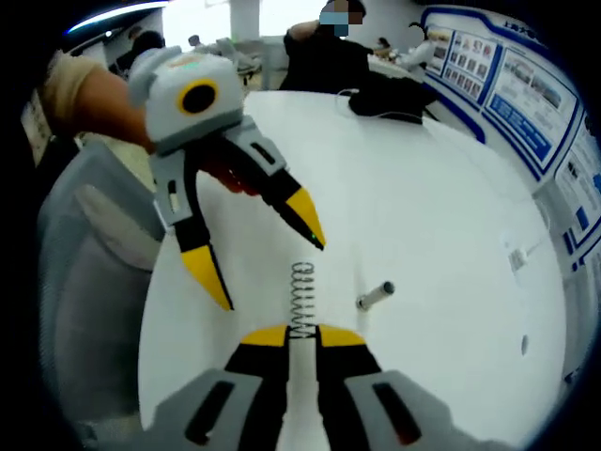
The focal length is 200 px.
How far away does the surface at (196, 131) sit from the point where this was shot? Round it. about 11cm
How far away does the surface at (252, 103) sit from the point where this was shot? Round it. about 42cm
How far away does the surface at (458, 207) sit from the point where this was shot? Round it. about 27cm
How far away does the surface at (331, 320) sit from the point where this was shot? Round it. about 17cm
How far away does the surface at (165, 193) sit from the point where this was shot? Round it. about 11cm
